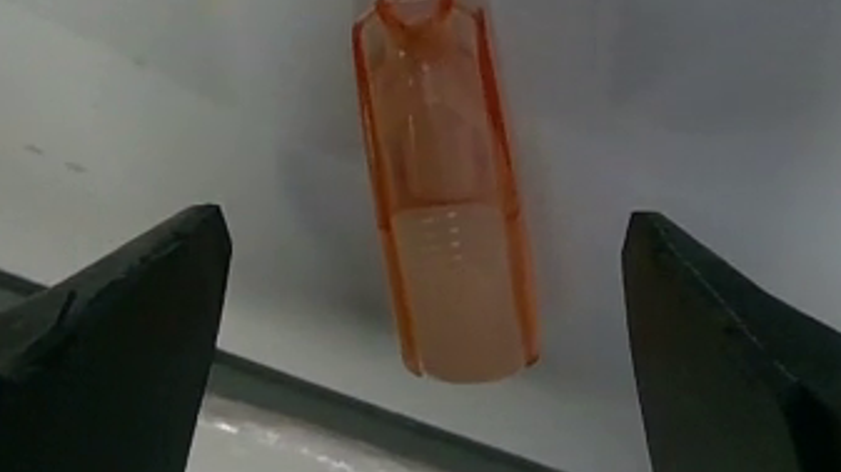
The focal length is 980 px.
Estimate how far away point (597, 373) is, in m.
0.207
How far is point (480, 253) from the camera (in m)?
0.170
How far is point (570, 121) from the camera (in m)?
0.164
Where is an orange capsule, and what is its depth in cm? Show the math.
Pixel: (445, 228)
Opposite edges: (372, 196), (515, 172)
Size in the image = sqrt((515 - 372)^2 + (196 - 172)^2) = 145 px
Physical size: about 2.4 cm
Depth = focal length * physical size / size in the image = 980 * 2.4 / 145 = 16.2 cm
